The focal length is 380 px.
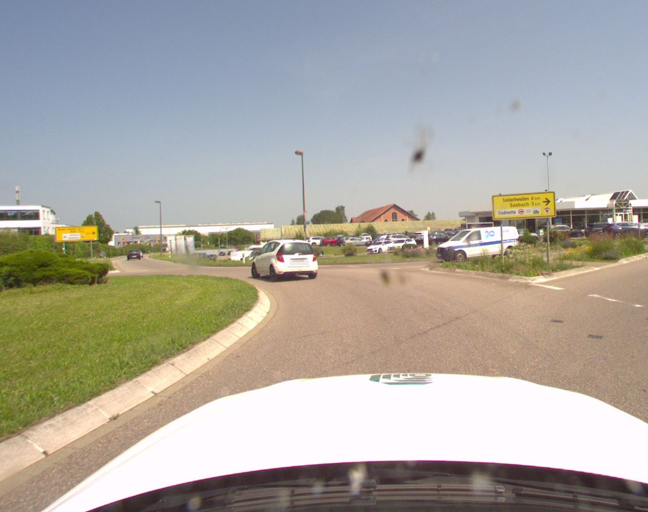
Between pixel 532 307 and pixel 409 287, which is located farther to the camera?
pixel 409 287

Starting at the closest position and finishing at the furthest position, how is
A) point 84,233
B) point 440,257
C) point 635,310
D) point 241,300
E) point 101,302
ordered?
point 635,310 < point 241,300 < point 101,302 < point 440,257 < point 84,233

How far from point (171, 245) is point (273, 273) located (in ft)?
240

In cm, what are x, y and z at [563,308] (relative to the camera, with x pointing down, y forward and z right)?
(105, 692, 479)

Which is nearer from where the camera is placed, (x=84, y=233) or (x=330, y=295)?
(x=330, y=295)

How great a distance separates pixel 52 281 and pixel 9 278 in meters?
1.03

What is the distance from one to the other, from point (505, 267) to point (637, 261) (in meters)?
7.04

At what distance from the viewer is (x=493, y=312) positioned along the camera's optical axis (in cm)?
703

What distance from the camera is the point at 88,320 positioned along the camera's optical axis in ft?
24.5

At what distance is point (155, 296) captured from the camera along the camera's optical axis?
10426 mm

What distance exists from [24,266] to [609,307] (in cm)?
1662

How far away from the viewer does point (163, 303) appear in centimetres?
908

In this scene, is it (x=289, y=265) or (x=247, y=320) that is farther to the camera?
(x=289, y=265)

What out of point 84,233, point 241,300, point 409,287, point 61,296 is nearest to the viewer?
point 241,300

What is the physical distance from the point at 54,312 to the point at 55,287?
6.67 metres

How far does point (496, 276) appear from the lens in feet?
41.4

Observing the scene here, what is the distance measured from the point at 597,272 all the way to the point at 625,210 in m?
49.4

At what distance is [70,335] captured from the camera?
20.7 feet

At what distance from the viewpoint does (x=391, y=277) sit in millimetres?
13929

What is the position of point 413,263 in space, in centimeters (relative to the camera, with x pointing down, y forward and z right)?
(44, 2057, 507)

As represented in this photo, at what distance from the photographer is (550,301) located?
7726 millimetres

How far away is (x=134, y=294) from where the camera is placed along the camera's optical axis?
1112 centimetres

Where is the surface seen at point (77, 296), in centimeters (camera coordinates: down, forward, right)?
(98, 1130, -614)
